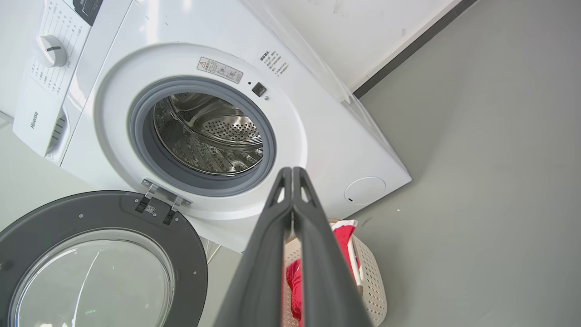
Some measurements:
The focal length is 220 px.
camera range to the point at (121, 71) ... 0.415 metres.
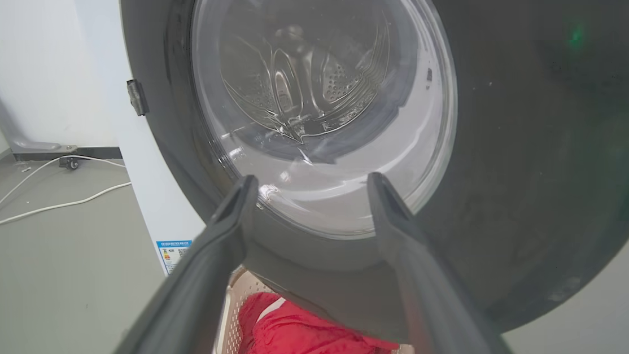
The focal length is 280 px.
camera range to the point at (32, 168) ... 1.000 metres.
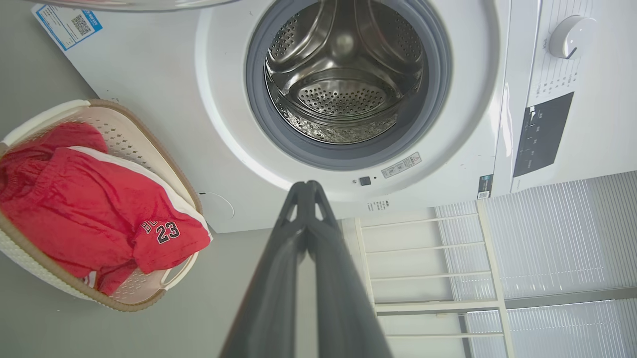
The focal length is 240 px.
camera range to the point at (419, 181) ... 0.504 metres.
